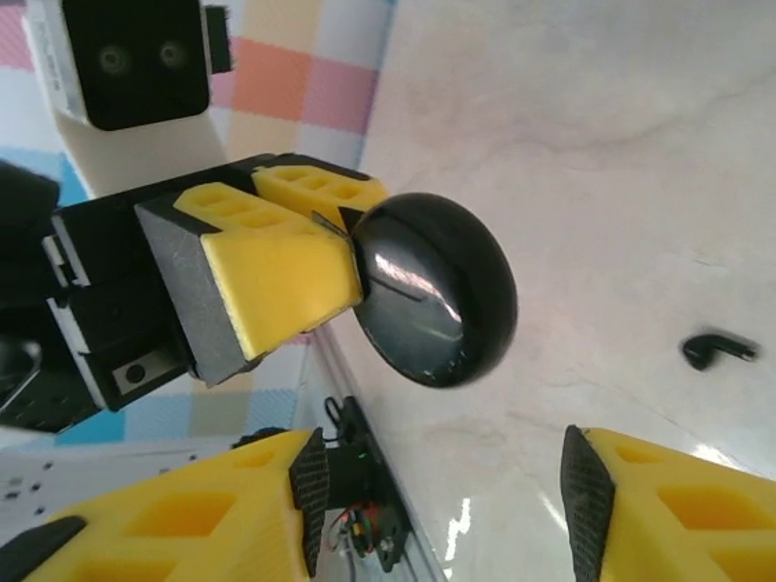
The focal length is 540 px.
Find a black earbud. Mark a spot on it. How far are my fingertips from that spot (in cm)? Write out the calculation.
Where the fingertips would meet: pixel (443, 457), depth ≈ 9.3 cm
Black earbud: pixel (699, 348), depth ≈ 24.9 cm
Forward = object depth - fingertip depth = 24.9 - 9.3 = 15.6 cm
Right of the fingertips ≈ 12.1 cm
Down from the fingertips ≈ 0.9 cm
Distance = √(forward² + right² + down²) = √(15.6² + 12.1² + 0.9²) = 19.8 cm
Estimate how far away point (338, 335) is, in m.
0.734
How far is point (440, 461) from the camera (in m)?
0.467
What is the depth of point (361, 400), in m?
0.643
